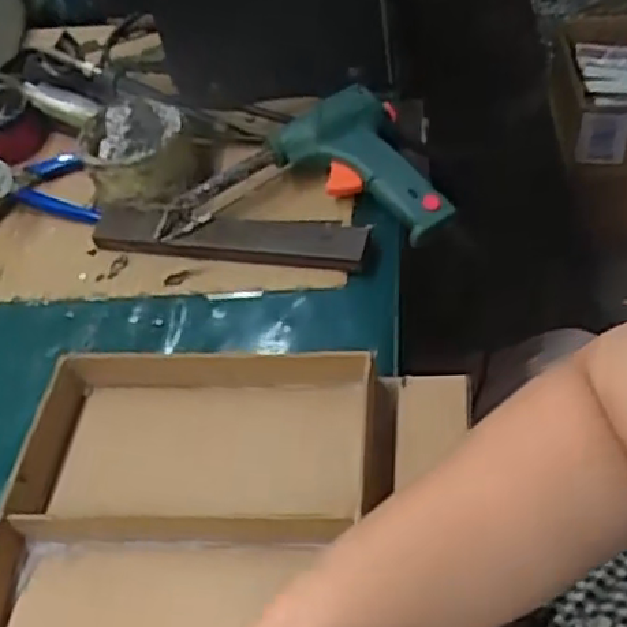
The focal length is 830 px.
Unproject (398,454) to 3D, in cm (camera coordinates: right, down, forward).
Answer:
(5.3, 8.8, 52.1)

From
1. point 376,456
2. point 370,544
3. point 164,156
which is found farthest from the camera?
point 164,156

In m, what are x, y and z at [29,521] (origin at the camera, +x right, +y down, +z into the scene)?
(-0.156, 0.114, 0.471)

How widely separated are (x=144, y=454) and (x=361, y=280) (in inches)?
7.24

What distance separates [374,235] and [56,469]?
25.8 centimetres

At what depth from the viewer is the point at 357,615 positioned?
0.338 m

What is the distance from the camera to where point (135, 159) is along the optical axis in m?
0.610

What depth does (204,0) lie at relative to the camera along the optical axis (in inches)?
26.93

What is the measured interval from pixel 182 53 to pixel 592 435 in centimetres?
57.1

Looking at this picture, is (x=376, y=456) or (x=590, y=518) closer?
(x=590, y=518)

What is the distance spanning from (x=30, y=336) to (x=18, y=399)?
4.9 centimetres

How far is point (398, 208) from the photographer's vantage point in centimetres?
59.1

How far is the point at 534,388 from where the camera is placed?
15.94 inches

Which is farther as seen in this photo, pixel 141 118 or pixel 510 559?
pixel 141 118

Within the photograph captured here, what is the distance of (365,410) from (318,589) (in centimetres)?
18.5

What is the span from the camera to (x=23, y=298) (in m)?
0.616

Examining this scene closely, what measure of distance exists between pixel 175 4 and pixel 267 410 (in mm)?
362

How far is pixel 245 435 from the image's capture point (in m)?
0.538

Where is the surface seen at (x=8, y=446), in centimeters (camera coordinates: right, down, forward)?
(-19.7, 8.6, 55.5)

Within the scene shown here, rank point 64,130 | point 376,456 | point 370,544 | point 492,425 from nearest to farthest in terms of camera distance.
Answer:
point 370,544, point 492,425, point 376,456, point 64,130

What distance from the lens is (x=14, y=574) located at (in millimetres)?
473

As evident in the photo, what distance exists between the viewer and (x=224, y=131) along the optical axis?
2.224 feet

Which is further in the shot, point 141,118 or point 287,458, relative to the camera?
point 141,118
